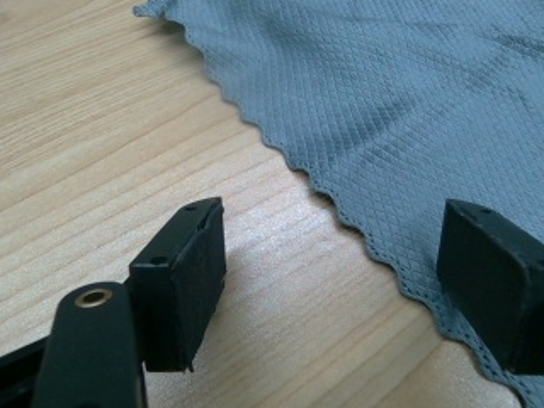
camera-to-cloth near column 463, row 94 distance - 14 cm
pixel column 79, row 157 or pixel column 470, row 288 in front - pixel column 470, row 288
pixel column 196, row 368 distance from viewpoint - 10 cm
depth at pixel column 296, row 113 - 14 cm
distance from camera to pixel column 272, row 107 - 14 cm
